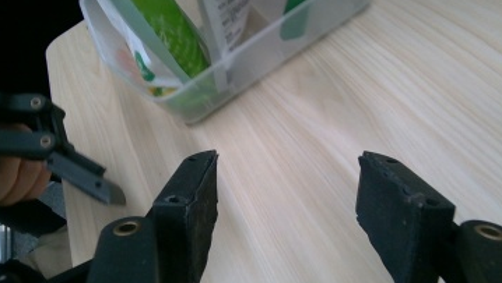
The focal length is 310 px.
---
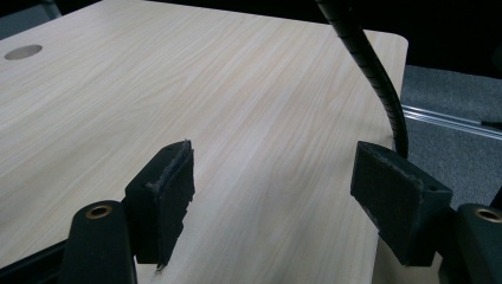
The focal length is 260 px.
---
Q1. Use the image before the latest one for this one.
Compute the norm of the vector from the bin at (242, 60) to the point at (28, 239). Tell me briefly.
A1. Just about 1.331m.

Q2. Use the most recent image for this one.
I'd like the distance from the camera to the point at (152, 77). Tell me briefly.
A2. That's 0.318m.

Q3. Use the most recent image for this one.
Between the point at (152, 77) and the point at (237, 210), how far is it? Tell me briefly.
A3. Best guess: 0.215m.

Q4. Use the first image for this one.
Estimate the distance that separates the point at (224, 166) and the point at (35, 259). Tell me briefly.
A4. Straight line: 0.302m.

